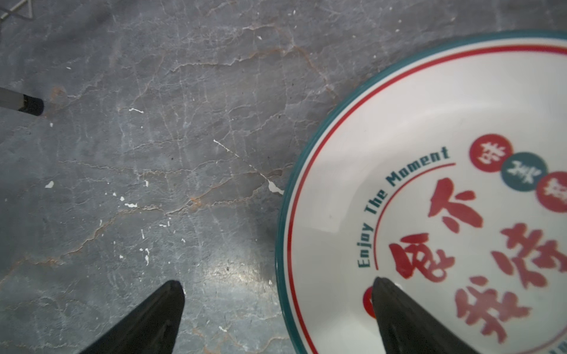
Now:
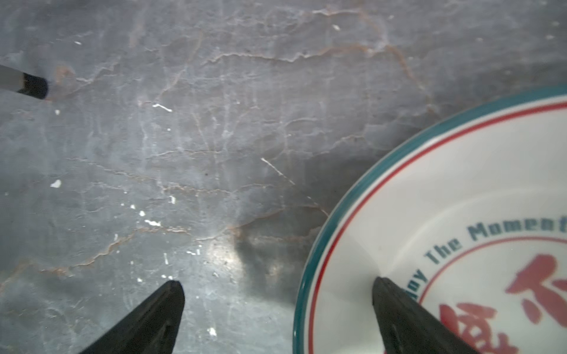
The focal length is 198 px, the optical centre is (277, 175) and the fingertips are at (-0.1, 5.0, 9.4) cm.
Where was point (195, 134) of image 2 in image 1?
[162, 128]
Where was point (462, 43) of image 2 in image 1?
[343, 40]
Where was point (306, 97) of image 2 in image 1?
[242, 89]
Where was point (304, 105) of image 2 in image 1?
[241, 96]
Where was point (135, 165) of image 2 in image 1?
[115, 159]
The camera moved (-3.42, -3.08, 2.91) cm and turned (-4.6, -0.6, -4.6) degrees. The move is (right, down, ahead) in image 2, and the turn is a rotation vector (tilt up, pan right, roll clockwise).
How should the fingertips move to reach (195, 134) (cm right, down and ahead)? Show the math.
Same point in image 1: (162, 128)
Lens distortion: small
Corrected for the turn = (162, 128) rotated by (4.6, 0.6, 4.6) degrees = (167, 102)
Disparity in y = 102 - 134 = -32 px
Pixels from centre = 102 - 175 = -73 px
Depth = (focal length × move down - pixels from centre × move ahead) / disparity = (198 × (-3.08) - (-73) × 2.91) / (-32) = (-609.84 - (-212.43)) / (-32) = -397.41 / (-32) = 12.4 cm
Right of the camera ≈ -5.1 cm
Down from the camera ≈ -2.4 cm
Offset = (right, down, depth) - fingertips = (-5.1, -2.4, 12.4) - (-0.1, 5.0, 9.4) = (-5.0, -7.4, 3.0) cm
Between the fingers? no
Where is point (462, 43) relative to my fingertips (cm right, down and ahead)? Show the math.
Same point in image 1: (343, 40)
Lens distortion: small
Corrected for the turn = (343, 40) rotated by (4.6, 0.6, 4.6) degrees = (361, 21)
Disparity in x = 361 - 462 = -101 px
Pixels from centre = 361 - 277 = 84 px
Depth = (focal length × move right - pixels from centre × move ahead) / disparity = (198 × (-3.42) - 84 × 2.91) / (-101) = (-677.16 - 244.44) / (-101) = -921.6 / (-101) = 9.1 cm
Right of the camera ≈ 8.6 cm
Down from the camera ≈ -5.7 cm
Offset = (right, down, depth) - fingertips = (8.6, -5.7, 9.1) - (-0.1, 5.0, 9.4) = (8.7, -10.7, -0.3) cm
Between the fingers? no
